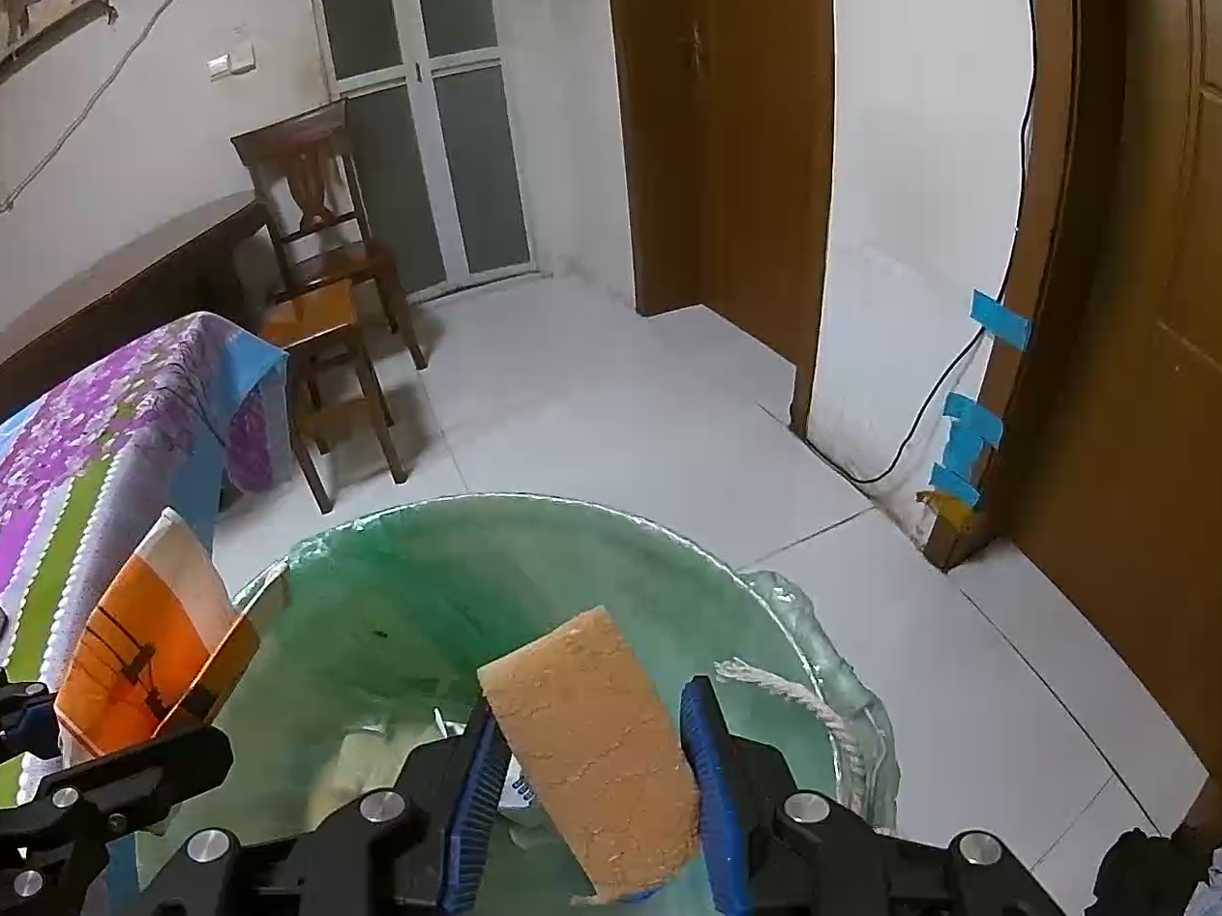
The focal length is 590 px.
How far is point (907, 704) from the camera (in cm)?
91.5
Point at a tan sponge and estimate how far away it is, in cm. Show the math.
Location: (581, 714)
Edges: (536, 794), (670, 721)
Size in the image = sqrt((670 - 536)^2 + (794 - 721)^2) = 153 px
Physical size: about 2.6 cm
Depth = focal length * physical size / size in the image = 590 * 2.6 / 153 = 10.0 cm
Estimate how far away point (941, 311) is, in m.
0.859
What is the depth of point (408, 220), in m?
2.029
